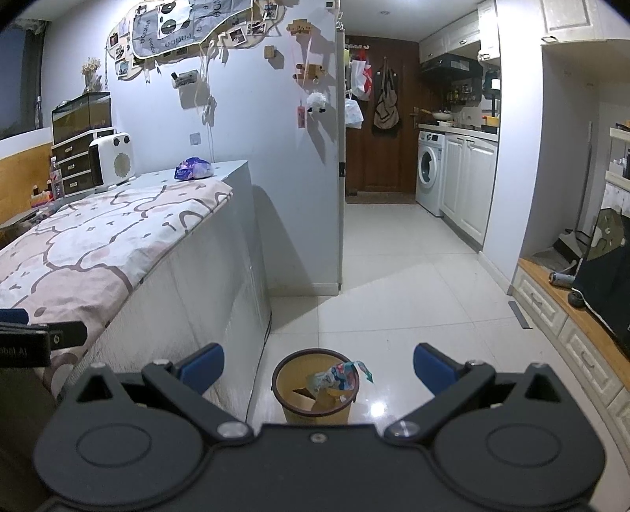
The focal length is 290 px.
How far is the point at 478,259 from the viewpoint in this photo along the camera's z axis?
1935 millimetres

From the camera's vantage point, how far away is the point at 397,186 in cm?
335.3

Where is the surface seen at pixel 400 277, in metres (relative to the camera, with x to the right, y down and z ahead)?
(0.482, 0.026, 1.755)

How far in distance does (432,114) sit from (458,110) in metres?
0.406

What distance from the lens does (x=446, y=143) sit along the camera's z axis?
2.280 metres

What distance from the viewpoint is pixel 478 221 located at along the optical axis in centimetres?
192.2

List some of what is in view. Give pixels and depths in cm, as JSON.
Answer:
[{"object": "wrapper", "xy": [341, 374], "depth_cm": 80.2}]

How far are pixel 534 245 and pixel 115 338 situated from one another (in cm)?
187.0

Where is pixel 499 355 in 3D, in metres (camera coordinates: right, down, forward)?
(0.817, 0.376, 1.132)

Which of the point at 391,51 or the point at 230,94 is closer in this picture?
the point at 230,94

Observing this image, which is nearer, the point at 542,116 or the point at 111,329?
the point at 111,329

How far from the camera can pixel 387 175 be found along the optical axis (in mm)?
3291

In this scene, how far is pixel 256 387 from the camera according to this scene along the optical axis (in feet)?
3.479

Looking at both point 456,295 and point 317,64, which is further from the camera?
point 456,295

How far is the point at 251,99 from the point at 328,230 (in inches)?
28.82

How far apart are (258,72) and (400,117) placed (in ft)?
7.971

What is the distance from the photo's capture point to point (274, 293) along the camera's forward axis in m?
1.584

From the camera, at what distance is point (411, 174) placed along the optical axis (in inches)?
128.67
